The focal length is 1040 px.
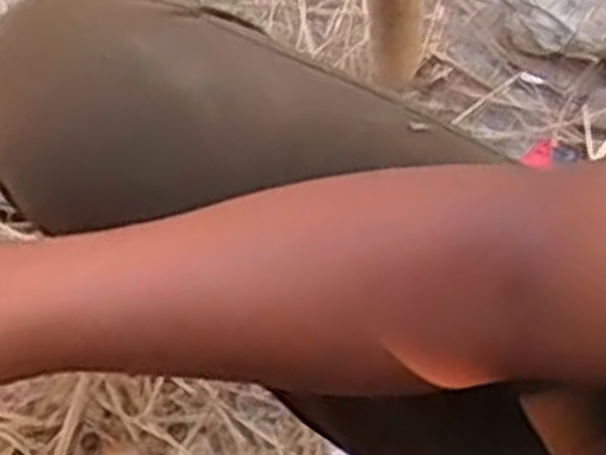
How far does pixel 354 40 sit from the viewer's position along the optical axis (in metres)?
0.941

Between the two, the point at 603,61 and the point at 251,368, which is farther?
the point at 603,61

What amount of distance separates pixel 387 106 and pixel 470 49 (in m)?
0.506

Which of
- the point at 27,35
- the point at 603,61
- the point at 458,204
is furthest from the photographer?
the point at 603,61

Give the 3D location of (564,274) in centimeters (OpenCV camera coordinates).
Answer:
(8.6, 1.6, 33.9)

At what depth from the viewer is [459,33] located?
92.7 cm

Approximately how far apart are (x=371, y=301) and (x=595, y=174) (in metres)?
0.088

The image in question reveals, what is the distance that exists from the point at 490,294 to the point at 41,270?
160mm

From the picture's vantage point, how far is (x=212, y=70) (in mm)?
424

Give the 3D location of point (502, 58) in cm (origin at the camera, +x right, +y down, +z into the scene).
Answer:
(18.1, -15.3, 92.2)

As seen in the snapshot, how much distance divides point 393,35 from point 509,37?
0.126m

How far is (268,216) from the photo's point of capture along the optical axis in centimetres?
38.3

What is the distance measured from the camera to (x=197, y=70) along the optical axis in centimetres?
42.2

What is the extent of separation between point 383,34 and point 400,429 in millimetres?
460

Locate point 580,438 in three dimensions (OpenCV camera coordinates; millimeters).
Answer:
(114, 87, 427)

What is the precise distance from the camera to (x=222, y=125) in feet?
1.363

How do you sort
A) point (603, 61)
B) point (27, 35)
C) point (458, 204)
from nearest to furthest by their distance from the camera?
point (458, 204)
point (27, 35)
point (603, 61)

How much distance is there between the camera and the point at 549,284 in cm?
34.2

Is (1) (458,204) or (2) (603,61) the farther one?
(2) (603,61)

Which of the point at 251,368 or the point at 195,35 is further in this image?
the point at 195,35

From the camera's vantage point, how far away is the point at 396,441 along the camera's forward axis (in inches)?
17.99

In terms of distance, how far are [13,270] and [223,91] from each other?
10.6 cm

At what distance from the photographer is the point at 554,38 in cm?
87.4
